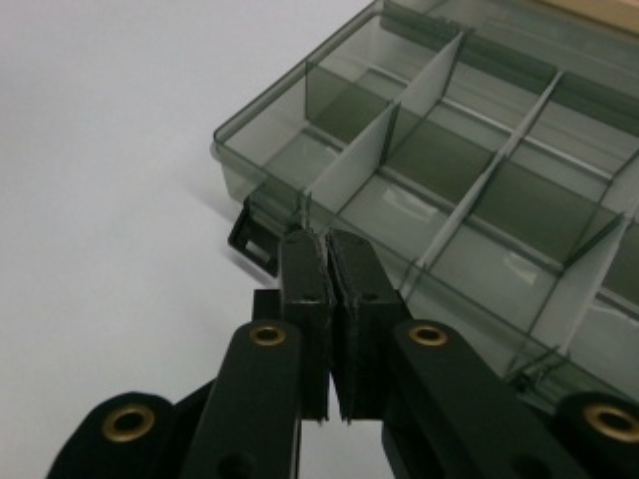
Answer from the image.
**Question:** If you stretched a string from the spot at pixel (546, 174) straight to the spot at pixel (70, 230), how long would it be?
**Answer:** 23 cm

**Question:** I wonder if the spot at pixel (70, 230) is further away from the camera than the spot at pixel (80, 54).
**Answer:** no

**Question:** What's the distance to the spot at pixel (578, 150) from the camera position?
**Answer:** 23 cm

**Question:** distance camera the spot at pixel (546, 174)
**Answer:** 22 cm

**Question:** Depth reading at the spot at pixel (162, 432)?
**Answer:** 5 cm

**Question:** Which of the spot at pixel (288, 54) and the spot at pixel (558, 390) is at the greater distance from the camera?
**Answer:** the spot at pixel (288, 54)

